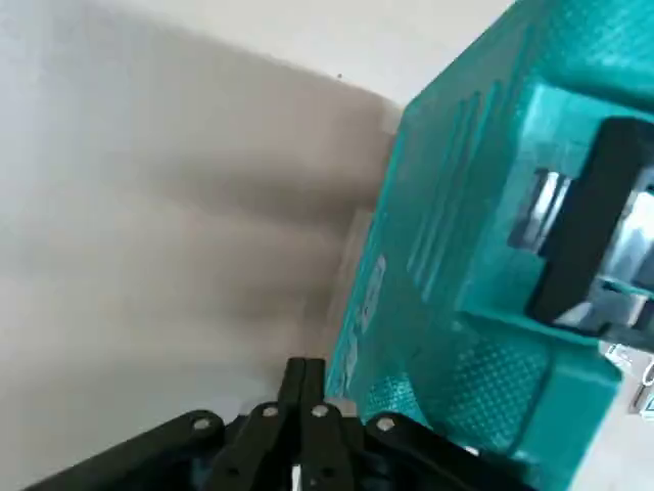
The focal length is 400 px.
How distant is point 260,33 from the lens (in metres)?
0.266

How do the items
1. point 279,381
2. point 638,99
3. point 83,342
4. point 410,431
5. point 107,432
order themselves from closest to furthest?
point 638,99 → point 410,431 → point 83,342 → point 107,432 → point 279,381

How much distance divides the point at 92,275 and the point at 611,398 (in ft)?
0.948

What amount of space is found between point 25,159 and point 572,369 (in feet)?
0.952

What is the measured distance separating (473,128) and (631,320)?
73 mm

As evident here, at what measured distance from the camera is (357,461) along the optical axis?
8.0cm

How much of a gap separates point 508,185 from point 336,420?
75 millimetres

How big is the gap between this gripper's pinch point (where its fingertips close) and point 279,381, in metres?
0.219

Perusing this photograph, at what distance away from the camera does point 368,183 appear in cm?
33.6

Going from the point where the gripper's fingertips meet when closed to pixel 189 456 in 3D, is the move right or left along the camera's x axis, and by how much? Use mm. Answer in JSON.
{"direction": "left", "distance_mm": 26}

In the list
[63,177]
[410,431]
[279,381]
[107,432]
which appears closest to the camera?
[410,431]

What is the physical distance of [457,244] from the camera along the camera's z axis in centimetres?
12.4

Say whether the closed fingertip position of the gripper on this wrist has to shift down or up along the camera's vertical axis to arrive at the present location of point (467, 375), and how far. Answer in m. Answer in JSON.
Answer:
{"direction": "up", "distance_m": 0.021}

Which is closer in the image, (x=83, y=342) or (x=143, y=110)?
(x=143, y=110)

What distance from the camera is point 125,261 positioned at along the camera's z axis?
0.902 ft

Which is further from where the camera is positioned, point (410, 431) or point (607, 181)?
point (410, 431)

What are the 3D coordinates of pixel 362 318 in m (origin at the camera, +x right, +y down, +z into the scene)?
(0.019, 0.038, 0.225)

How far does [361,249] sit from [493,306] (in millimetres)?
252

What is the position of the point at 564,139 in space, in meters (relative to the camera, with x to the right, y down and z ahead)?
(0.051, -0.024, 0.085)

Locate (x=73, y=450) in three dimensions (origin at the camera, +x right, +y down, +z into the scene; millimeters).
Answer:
(-196, 153, 302)

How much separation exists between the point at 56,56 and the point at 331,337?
0.946 feet

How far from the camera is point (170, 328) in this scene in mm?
303

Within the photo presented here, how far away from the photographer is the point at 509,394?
0.088 metres

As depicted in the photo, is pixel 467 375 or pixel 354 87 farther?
pixel 354 87

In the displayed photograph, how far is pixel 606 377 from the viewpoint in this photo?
0.296 feet

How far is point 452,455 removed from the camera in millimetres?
90

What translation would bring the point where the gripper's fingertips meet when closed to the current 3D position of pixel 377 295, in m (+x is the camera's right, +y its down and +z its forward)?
(0.033, -0.028, 0.048)
